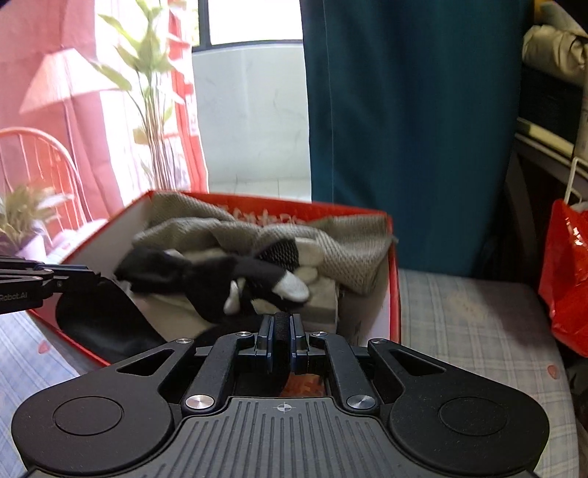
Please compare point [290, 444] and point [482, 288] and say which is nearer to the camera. point [290, 444]
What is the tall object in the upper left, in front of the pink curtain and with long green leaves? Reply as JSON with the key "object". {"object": "plant"}
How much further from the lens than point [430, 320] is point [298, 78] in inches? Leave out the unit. 49.0
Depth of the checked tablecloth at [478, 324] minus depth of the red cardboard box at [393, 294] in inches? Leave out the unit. 4.5
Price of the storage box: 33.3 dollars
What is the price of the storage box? The storage box costs 33.3 dollars.
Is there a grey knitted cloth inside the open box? Yes, there is.
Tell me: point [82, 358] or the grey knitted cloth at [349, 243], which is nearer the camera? point [82, 358]
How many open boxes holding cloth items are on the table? One box
